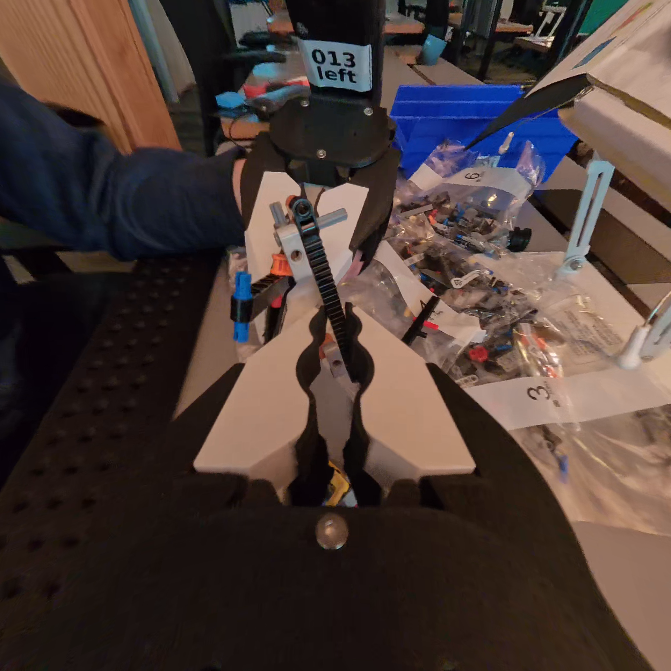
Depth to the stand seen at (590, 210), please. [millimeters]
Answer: 302 mm
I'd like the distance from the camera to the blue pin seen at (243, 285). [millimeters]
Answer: 90 mm
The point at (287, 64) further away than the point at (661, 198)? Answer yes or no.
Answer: Yes
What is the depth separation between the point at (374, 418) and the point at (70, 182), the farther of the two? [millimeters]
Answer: 215 mm
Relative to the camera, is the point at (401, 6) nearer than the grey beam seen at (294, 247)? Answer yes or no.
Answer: No
